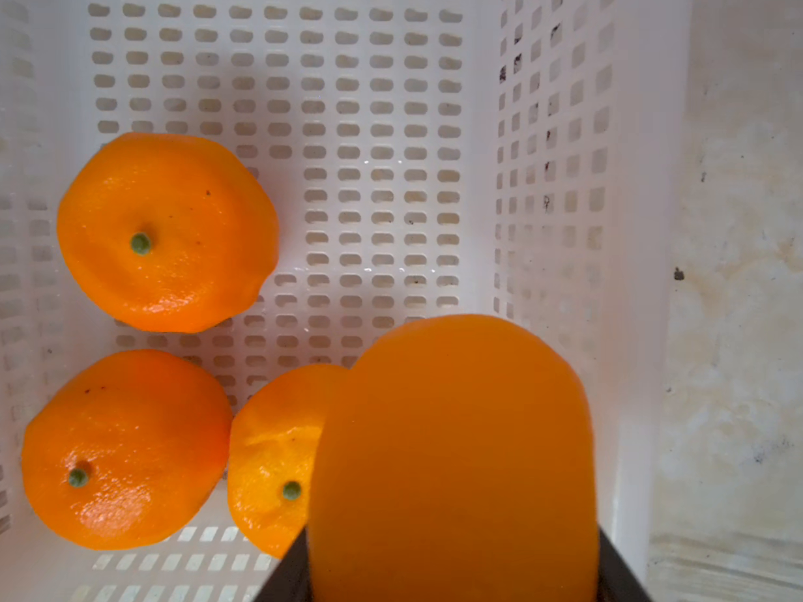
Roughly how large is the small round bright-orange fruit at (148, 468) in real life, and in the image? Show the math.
Physical size ~ 7.0 cm
Edges: (60, 389), (196, 512)
Apparent size = sqrt((196 - 60)**2 + (512 - 389)**2) = 183 px
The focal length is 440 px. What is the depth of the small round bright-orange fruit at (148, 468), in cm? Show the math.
Distance from the camera = focal length * physical size / apparent size = 440 * 7.0 / 183 = 16.8 cm
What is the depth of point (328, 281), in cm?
22.3
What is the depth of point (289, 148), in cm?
21.5
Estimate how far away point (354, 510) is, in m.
0.07
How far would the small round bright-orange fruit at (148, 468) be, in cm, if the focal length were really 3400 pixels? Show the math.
Distance from the camera = focal length * physical size / apparent size = 3400 * 7.0 / 183 = 130.1 cm
